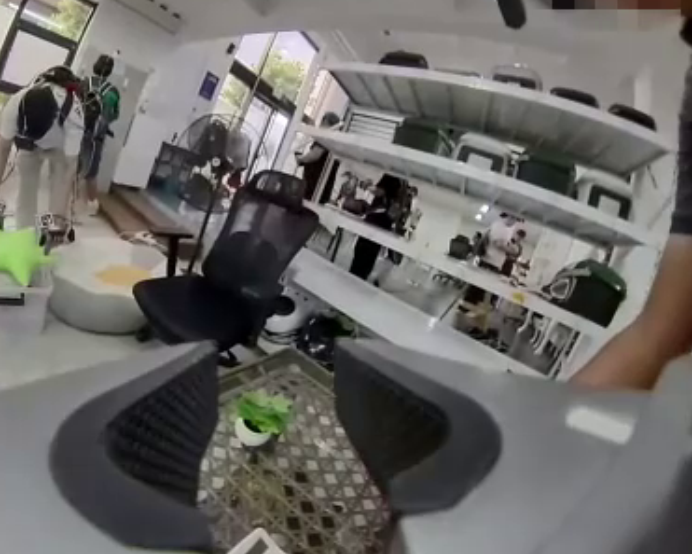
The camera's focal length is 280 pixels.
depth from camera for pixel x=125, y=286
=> 1226 mm
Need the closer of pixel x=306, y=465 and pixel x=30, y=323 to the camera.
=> pixel x=306, y=465
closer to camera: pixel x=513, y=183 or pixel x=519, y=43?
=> pixel x=513, y=183
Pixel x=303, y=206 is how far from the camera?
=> 1338 mm
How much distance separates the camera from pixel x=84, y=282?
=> 1045 mm
